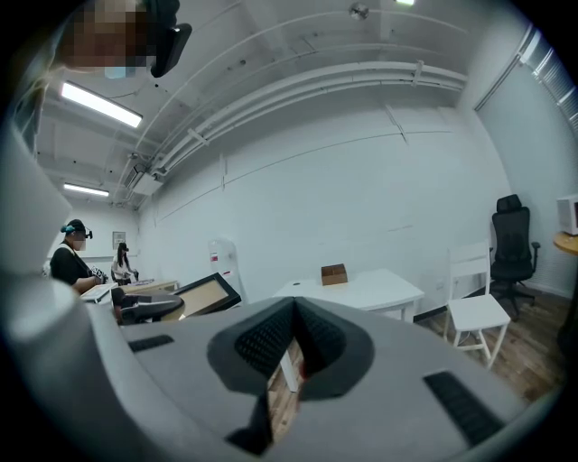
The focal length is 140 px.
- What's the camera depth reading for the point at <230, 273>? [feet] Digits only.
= 5.2
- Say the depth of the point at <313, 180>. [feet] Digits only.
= 4.7
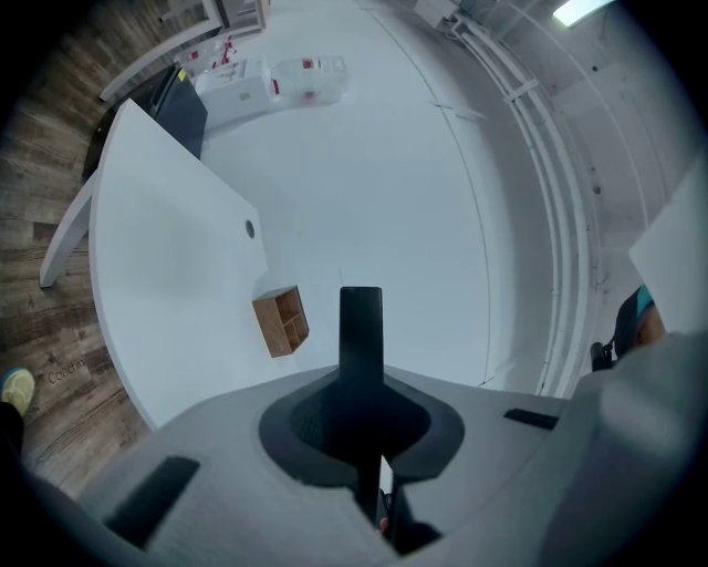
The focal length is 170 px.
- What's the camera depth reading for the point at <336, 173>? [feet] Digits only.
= 2.7
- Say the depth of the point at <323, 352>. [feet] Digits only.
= 2.9
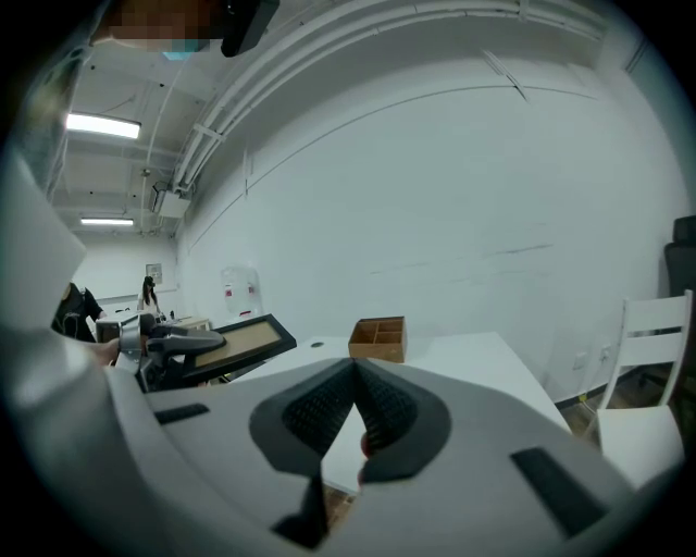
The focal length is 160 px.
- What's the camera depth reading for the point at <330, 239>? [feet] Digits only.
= 3.4
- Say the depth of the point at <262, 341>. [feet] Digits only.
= 0.6
